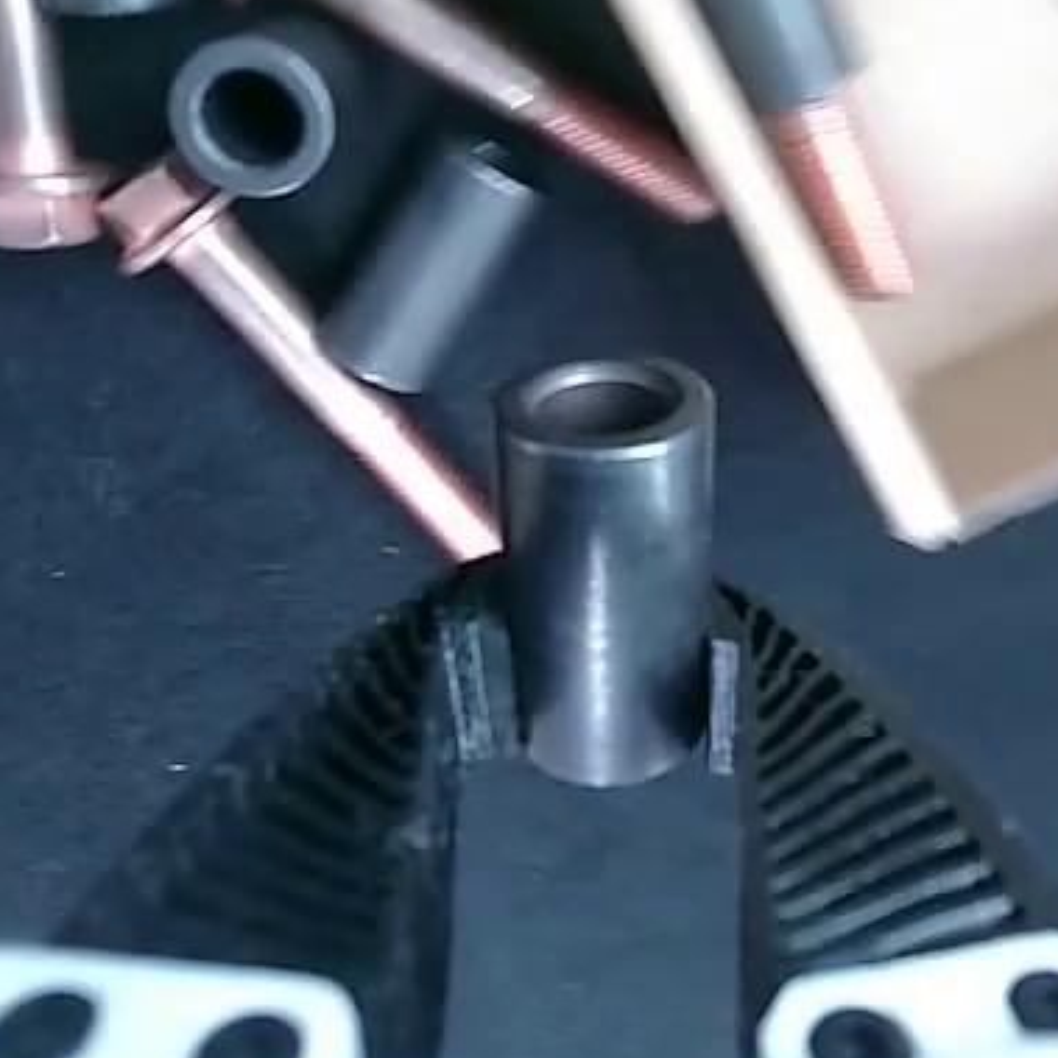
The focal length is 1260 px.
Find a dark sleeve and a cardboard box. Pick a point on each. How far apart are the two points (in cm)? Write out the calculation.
Dark sleeve: pixel (604, 551), depth: about 11.3 cm
Cardboard box: pixel (981, 146), depth: about 17.9 cm
Gap across the image: about 7.2 cm
Depth gap = 17.9 - 11.3 = 6.6 cm
Distance = sqrt(gap across the image^2 + depth gap^2) = sqrt(7.2^2 + 6.6^2) = 9.8 cm
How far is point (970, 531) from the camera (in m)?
0.208
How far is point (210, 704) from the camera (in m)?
0.210
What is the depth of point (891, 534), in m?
0.208
